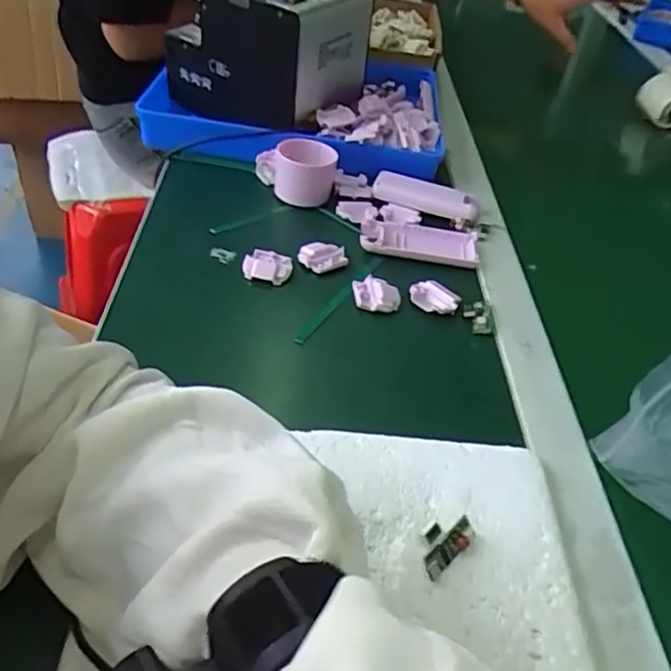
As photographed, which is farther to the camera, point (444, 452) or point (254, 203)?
point (254, 203)

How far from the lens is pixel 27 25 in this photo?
1121 mm

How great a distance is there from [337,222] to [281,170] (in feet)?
0.239

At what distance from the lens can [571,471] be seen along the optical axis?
0.413 metres

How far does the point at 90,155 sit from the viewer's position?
110.6 centimetres

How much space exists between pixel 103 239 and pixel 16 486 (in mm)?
880

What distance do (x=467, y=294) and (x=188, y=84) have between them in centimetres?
38.7

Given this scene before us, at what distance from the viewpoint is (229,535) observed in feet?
0.711

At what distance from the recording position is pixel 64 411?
0.276 metres

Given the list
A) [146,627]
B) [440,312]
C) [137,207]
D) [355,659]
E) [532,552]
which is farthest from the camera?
[137,207]

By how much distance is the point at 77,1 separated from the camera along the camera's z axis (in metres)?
0.881

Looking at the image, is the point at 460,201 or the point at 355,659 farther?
the point at 460,201

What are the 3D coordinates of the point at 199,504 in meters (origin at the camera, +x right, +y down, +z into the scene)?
(-0.049, 0.061, 0.230)

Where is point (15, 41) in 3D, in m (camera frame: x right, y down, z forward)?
(-0.571, -0.524, 1.142)

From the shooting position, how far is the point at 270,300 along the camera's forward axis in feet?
1.719

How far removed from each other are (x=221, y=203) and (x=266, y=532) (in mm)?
440

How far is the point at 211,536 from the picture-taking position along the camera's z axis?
0.220 meters

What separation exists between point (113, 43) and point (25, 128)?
46.8 cm

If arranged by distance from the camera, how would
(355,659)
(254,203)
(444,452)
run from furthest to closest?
(254,203) → (444,452) → (355,659)

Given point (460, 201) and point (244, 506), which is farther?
point (460, 201)

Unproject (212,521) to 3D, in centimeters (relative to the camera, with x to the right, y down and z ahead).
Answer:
(-4.3, 6.5, 22.3)

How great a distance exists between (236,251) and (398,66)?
38.4 centimetres

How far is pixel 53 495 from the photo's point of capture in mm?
270
